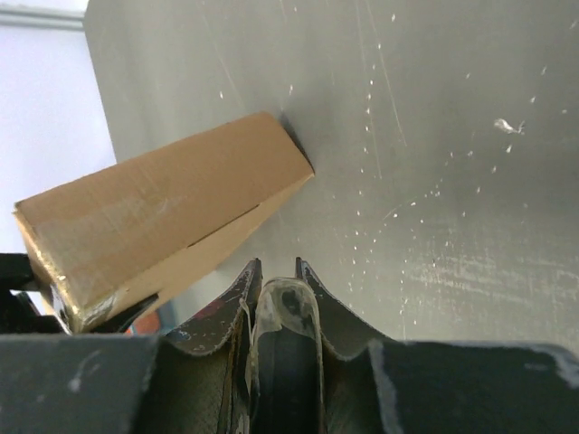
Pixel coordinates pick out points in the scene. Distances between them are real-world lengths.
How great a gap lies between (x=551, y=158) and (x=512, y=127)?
0.022 metres

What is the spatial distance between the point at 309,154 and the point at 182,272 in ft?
0.456

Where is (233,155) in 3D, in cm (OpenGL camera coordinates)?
(-3.9, 4.6, -24.9)

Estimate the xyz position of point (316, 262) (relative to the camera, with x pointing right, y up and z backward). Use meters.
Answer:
(0.023, -0.036, -0.303)

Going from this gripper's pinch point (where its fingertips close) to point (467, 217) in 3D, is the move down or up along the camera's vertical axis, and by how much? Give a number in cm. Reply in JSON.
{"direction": "up", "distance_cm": 2.2}

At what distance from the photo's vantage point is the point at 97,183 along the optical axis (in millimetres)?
200

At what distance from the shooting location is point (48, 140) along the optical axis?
746 millimetres

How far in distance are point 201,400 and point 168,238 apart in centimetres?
16.8

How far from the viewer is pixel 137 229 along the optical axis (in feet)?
0.662

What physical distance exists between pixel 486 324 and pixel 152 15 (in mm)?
504

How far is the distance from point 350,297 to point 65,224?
199mm

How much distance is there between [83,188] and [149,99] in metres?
0.384

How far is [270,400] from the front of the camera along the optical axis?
0.276 feet

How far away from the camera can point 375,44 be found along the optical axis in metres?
0.210

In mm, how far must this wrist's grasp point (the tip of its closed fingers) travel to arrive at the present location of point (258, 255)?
232

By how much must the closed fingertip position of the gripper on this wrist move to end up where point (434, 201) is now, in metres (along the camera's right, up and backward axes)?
(0.087, 0.031, -0.054)

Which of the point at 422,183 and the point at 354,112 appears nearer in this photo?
the point at 422,183

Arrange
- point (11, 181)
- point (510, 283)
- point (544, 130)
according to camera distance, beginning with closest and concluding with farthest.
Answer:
1. point (544, 130)
2. point (510, 283)
3. point (11, 181)

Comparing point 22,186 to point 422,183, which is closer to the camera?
point 422,183

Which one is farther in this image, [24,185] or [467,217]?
[24,185]

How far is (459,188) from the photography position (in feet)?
0.623

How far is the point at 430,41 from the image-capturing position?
0.184 meters

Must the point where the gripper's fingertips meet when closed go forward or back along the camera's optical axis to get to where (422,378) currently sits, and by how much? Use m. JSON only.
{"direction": "back", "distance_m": 0.110}

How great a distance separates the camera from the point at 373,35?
0.690ft

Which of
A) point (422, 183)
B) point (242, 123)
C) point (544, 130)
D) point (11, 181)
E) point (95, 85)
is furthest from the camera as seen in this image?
point (95, 85)

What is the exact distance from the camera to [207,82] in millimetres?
380

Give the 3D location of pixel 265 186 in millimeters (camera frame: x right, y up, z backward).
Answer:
(-17, 24, -251)
